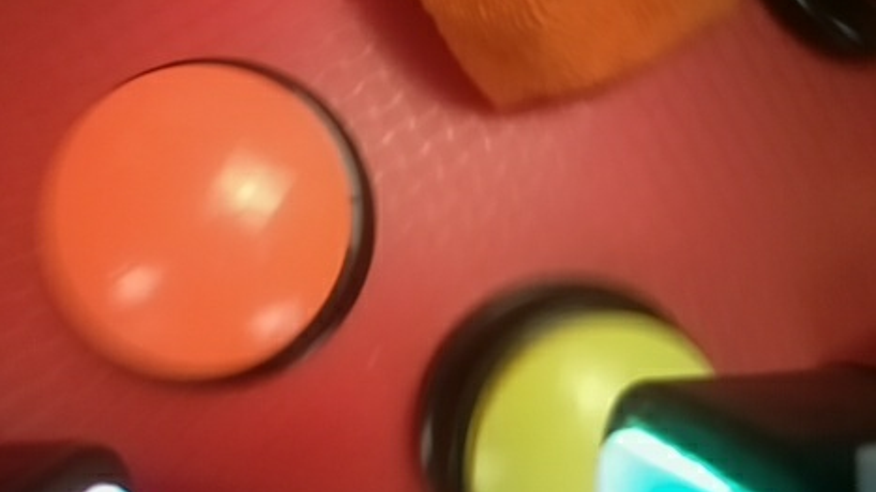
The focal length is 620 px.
Prompt: Would cropping away the left half of this picture keep the orange button at pixel (207, 209) in view?
1) yes
2) no
Response: 2

Prompt: A guess about which side of the orange button at pixel (207, 209) the yellow button at pixel (544, 408) is on turned out incorrect. Which side was guessed, right or left?
1) left
2) right
Response: 1

Prompt: Scanning upward from the bottom edge of the image, which of the yellow button at pixel (544, 408) or the orange button at pixel (207, 209) do you hit last?
1) the yellow button
2) the orange button
Response: 2

